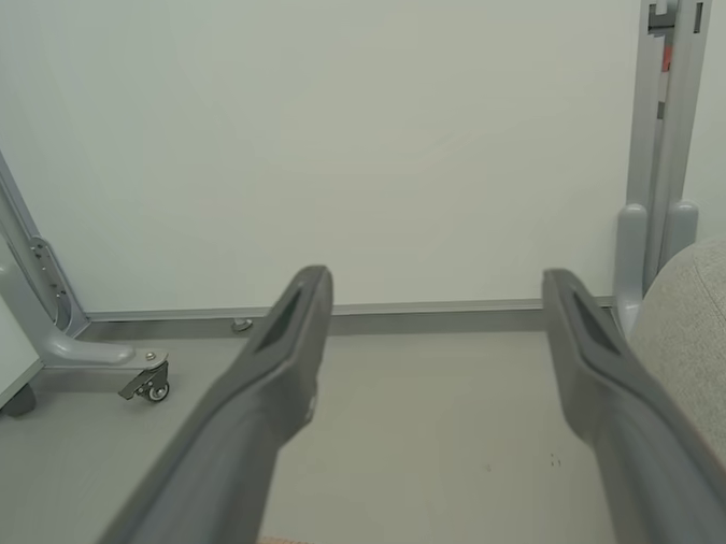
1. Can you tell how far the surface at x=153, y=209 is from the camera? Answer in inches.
32.7 inches
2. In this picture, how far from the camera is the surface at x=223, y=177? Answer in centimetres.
77.9 centimetres
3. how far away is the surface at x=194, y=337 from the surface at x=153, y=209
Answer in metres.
0.269 metres
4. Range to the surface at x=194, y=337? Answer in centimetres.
99.3 centimetres
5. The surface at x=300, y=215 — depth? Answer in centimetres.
78.8 centimetres
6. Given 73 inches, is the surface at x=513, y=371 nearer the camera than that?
Yes
